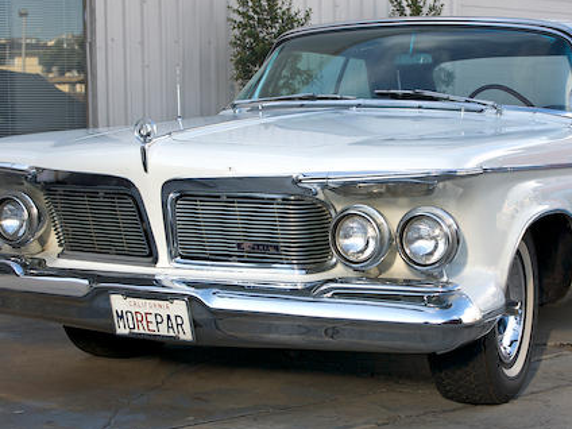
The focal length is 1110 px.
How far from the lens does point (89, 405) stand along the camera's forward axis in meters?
4.51

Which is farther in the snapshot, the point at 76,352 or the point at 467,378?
the point at 76,352

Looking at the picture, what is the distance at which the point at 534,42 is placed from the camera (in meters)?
5.36

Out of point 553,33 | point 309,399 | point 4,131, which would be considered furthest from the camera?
point 4,131

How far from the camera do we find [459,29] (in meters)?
5.47

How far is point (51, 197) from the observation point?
14.6ft

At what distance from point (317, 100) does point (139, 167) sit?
1.52 meters

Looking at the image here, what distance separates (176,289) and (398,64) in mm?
1992

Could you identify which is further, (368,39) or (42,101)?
(42,101)

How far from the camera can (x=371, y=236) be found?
148 inches

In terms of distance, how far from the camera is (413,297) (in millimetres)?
3681

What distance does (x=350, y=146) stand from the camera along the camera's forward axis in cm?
389

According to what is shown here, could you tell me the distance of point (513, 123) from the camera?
474 centimetres

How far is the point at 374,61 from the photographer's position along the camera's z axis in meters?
5.48

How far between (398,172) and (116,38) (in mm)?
5753

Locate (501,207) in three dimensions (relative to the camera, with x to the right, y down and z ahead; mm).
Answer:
(775, -27, 3982)

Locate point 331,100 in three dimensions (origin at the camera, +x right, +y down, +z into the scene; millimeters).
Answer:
(217, -547, 5336)

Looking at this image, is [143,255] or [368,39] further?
[368,39]

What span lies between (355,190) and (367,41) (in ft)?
6.74

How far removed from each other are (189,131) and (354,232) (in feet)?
3.15

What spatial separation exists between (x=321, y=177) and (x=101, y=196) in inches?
39.5

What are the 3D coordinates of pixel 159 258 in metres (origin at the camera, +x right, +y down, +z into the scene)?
(-0.47, 0.16, 4.16)

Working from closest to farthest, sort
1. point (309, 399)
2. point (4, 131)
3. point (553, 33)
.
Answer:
point (309, 399)
point (553, 33)
point (4, 131)
